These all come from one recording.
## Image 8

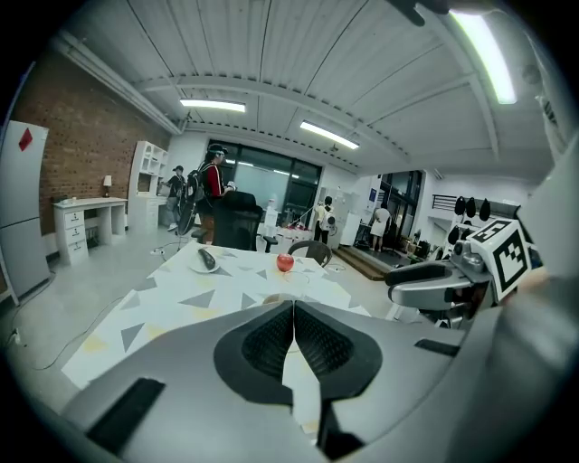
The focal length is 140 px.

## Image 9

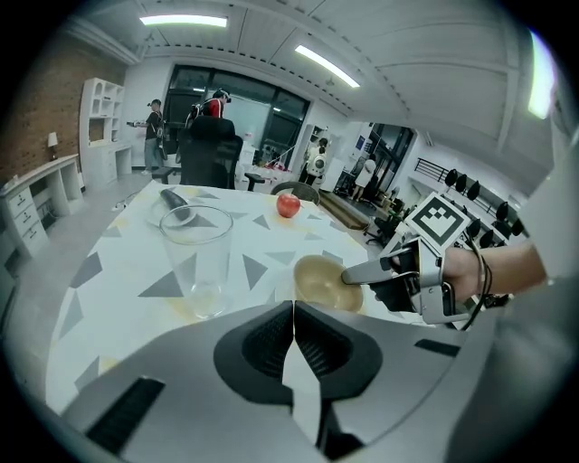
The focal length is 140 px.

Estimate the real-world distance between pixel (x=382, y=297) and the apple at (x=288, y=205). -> 0.34 m
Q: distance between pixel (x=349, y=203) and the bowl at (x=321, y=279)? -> 3.92 m
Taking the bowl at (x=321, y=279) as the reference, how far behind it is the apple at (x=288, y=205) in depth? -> 0.20 m
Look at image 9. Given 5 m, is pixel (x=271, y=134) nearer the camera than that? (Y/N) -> Y
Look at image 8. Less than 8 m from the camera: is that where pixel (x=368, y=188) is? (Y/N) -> Y
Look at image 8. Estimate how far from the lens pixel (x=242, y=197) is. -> 1.31 m
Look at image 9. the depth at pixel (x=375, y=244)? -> 2.52 m
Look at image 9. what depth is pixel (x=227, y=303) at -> 0.17 m
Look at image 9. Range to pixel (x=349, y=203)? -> 3.68 m
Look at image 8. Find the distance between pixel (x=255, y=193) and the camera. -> 3.87 m
